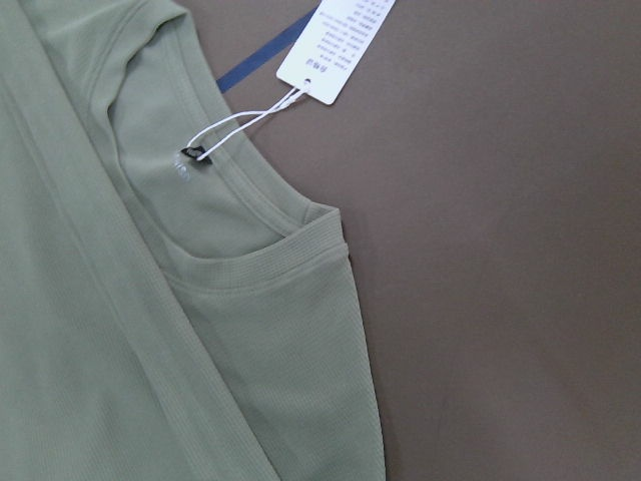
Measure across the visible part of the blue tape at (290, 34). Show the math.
Physical size ≈ 6.7 cm
Edges: (218, 88), (308, 21)
Apparent size = √((308 − 218)² + (88 − 21)²) = 112 px
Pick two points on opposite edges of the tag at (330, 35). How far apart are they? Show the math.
Physical size ≈ 3.9 cm
Edges: (308, 22), (362, 55)
Apparent size = √((362 − 308)² + (55 − 22)²) = 63 px
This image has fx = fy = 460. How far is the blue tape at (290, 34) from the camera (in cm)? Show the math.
Depth = focal length × physical size ÷ apparent size = 460 × 6.7 ÷ 112 = 27.5 cm
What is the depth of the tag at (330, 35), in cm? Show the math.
Depth = focal length × physical size ÷ apparent size = 460 × 3.9 ÷ 63 = 28.5 cm
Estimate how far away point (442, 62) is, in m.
0.261
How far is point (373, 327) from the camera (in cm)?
25.3
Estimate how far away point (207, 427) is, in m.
0.258
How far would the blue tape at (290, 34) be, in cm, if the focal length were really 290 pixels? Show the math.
Depth = focal length × physical size ÷ apparent size = 290 × 6.7 ÷ 112 = 17.3 cm
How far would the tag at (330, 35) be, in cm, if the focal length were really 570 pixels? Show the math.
Depth = focal length × physical size ÷ apparent size = 570 × 3.9 ÷ 63 = 35.3 cm
